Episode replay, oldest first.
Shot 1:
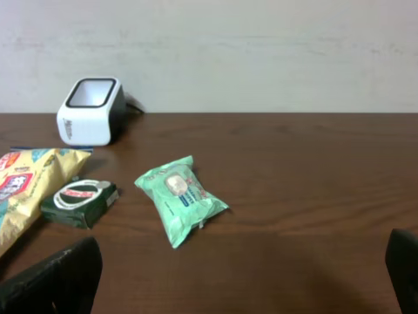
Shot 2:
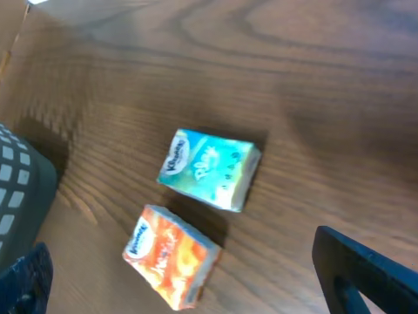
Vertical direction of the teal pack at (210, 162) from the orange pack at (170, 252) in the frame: up
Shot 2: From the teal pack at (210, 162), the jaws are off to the left as seen in the photo.
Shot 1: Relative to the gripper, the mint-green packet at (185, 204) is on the left.
